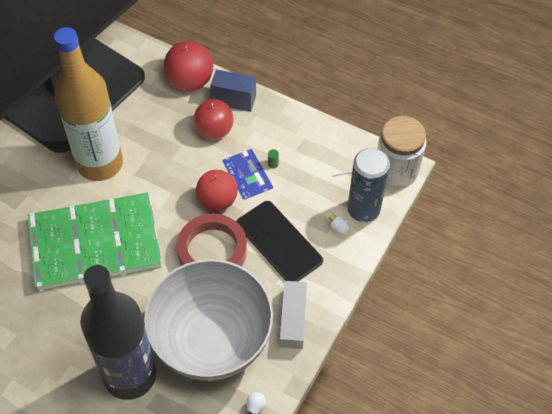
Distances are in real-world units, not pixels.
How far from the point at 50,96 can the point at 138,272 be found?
37.4cm

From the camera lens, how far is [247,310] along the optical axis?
1354mm

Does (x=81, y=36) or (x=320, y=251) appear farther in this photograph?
(x=81, y=36)

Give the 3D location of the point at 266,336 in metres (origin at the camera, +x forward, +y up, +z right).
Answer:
(1.295, -0.181, -0.014)

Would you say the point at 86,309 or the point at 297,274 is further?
the point at 297,274

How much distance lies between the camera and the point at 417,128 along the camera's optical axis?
143.0cm

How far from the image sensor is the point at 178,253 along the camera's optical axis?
140.0cm

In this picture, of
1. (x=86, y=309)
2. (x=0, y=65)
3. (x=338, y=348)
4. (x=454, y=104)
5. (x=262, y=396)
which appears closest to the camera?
(x=86, y=309)

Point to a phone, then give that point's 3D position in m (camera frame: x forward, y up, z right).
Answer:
(279, 241), at (1.430, -0.054, 0.006)

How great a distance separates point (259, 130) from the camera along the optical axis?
1.552 meters

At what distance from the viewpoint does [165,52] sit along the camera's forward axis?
5.384ft

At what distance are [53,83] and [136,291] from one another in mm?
400

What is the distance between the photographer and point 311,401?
81.28 inches

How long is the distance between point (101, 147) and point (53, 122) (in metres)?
0.166

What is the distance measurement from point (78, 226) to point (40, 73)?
0.848 feet

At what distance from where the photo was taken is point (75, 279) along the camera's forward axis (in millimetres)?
1389

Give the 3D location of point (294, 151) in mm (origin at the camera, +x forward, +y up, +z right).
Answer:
(1530, 92, 31)

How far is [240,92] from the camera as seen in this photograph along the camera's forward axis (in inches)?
60.41

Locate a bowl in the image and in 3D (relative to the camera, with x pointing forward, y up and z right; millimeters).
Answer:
(209, 319), at (1365, -165, -98)
